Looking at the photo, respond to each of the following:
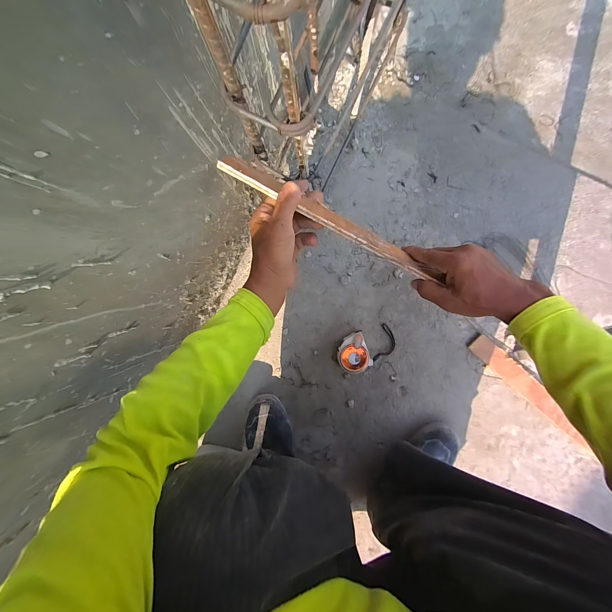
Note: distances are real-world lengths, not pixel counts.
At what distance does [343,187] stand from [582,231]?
471 millimetres

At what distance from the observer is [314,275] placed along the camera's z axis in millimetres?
550

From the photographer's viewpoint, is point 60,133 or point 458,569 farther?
point 458,569

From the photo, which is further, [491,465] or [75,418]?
[491,465]

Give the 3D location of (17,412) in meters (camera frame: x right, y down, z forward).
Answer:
(-0.253, 0.094, 0.227)

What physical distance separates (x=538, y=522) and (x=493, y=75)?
742 mm

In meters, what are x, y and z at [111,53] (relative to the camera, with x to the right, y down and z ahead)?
(-0.124, -0.161, 0.165)

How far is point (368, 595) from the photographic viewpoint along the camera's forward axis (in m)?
0.225

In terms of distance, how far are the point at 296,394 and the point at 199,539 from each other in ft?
1.333

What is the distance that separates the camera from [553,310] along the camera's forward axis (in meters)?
0.272

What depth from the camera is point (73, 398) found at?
0.937 ft

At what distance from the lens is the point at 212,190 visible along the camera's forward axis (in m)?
0.337

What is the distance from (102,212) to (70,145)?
0.053 metres

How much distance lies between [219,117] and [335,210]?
296mm

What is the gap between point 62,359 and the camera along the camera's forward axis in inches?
9.61

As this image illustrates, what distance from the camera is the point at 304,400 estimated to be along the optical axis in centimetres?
56.7

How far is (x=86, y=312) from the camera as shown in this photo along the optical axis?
0.246 metres

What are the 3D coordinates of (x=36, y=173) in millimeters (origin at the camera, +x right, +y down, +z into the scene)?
(-165, -81, 158)

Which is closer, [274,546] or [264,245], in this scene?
[274,546]

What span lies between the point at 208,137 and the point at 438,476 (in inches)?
20.52

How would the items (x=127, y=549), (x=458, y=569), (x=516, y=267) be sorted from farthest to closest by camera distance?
(x=516, y=267) → (x=458, y=569) → (x=127, y=549)

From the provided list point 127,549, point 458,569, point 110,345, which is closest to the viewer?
point 127,549

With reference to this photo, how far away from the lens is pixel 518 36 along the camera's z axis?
1.713 feet
